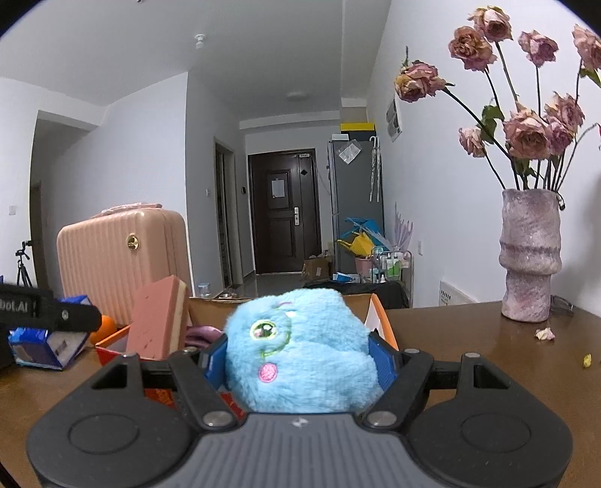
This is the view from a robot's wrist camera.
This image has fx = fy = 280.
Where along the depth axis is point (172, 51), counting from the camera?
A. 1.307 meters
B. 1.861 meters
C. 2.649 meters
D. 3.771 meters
B

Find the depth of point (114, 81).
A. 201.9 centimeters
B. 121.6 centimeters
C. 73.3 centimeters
A

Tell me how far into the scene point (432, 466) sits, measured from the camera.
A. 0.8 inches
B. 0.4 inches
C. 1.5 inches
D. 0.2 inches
C

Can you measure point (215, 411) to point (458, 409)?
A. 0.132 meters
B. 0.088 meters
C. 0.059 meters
C

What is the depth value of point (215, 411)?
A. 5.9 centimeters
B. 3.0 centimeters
A

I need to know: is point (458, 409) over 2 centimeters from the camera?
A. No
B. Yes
B

